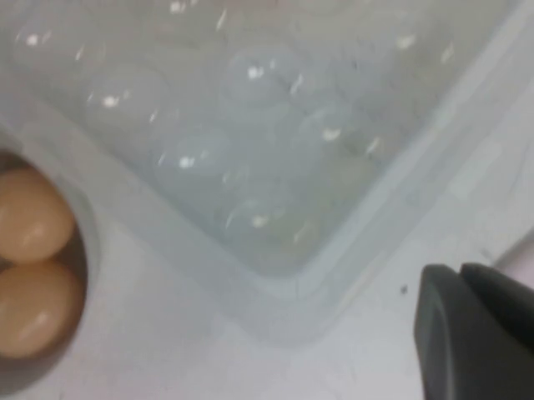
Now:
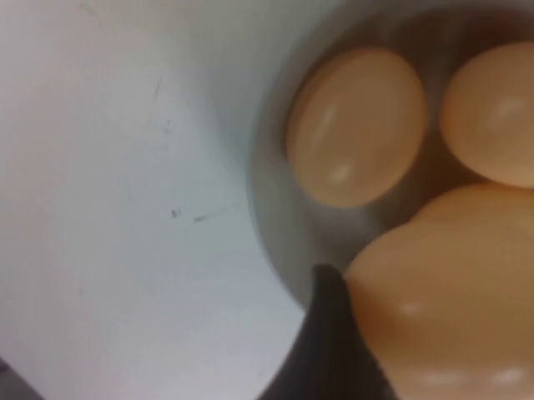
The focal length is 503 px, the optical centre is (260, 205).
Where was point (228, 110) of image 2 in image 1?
out of view
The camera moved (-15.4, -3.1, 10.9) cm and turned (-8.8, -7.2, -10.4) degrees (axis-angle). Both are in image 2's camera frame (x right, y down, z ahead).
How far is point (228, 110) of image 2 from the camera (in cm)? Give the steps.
Match in image 1: out of view, so can't triangulate
Depth: about 20.9 cm
